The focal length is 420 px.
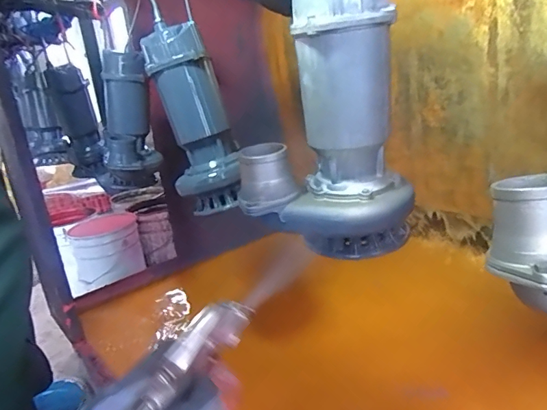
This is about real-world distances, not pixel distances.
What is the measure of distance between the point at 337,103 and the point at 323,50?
2.67 inches

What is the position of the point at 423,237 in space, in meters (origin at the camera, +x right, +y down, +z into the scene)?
(0.600, 0.130, 1.690)

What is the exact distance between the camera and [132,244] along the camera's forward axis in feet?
6.11

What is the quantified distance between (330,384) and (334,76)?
887 millimetres

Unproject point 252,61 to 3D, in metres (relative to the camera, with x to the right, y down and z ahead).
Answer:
(-0.091, -0.622, 1.838)

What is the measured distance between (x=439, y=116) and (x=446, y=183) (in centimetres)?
21.6

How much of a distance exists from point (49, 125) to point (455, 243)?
1670 mm

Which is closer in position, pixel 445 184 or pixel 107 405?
pixel 107 405

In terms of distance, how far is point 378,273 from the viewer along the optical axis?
4.864 ft

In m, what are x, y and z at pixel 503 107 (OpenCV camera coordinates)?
(0.638, -0.269, 1.177)

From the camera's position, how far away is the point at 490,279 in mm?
1411

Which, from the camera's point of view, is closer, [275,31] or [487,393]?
[487,393]

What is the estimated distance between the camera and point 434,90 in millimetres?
1302

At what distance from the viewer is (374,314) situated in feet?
4.41

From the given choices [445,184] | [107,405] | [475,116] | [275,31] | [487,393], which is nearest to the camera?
[107,405]

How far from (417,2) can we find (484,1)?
20.1 centimetres

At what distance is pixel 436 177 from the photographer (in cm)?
139.3

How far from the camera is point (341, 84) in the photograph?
1.774 feet

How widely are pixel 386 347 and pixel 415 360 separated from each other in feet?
0.28

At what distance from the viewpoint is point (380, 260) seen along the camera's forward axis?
4.971 feet

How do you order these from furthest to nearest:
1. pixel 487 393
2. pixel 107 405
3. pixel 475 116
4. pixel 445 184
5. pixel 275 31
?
pixel 275 31, pixel 445 184, pixel 475 116, pixel 487 393, pixel 107 405

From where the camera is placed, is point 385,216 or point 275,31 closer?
point 385,216

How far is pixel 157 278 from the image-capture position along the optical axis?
1747 millimetres
